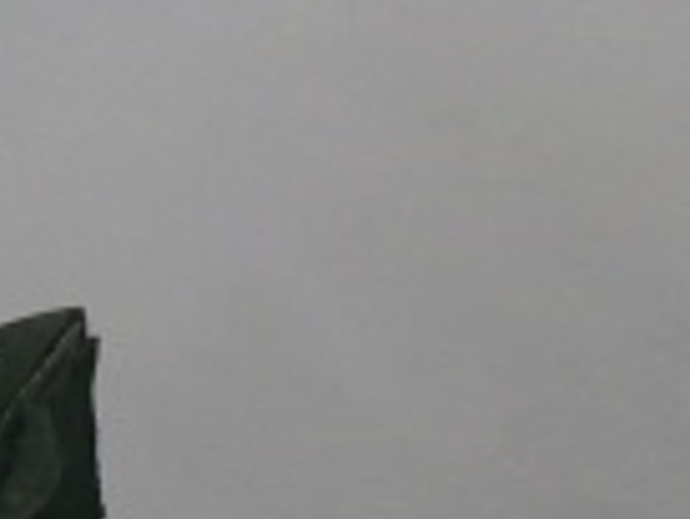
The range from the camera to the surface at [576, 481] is 171 millimetres.
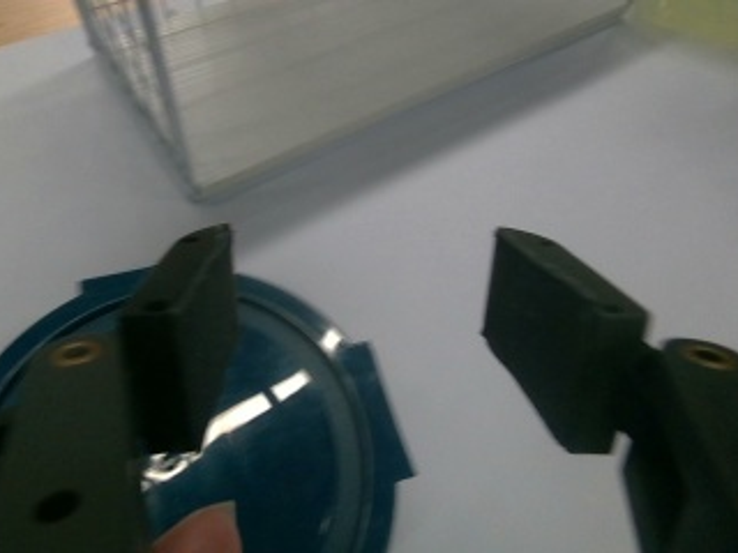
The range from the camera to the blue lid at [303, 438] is 224 millimetres.
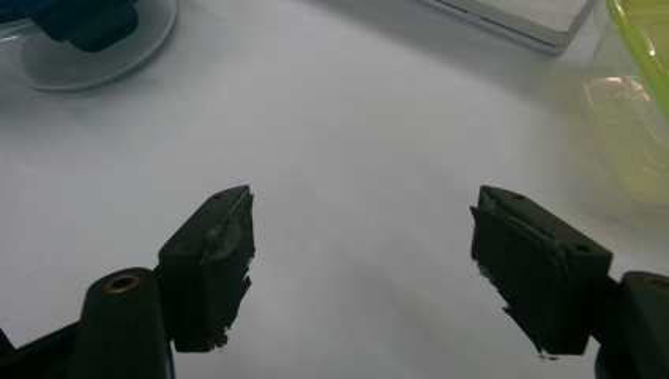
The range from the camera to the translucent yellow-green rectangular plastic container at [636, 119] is 187 millimetres.
